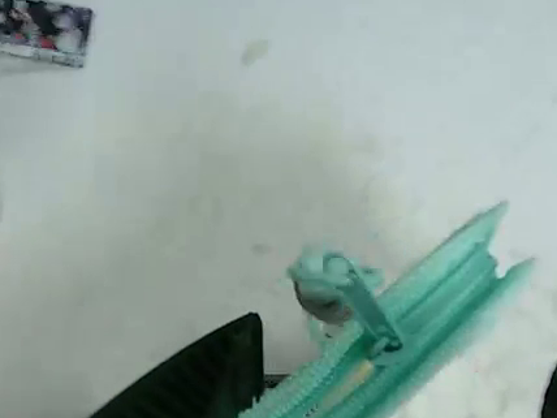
- How far is the teal pouch at <424, 315> to the surface at <381, 158>? (Unit: inches) Number only.
= 8.4
- How far does the camera sit from the teal pouch at <424, 315>? (Unit: inches) Number only.
= 6.4
- Guess how far the surface at <217, 298> is from the lens. (Unit: inches) Number only.
= 14.4
- Measure the straight-line distance from the surface at <137, 262> to the surface at <191, 367>. (Unit: inches) Number only.
= 11.2
- Guess how far the surface at <381, 158> is from the lens. (Unit: inches) Number only.
= 14.4
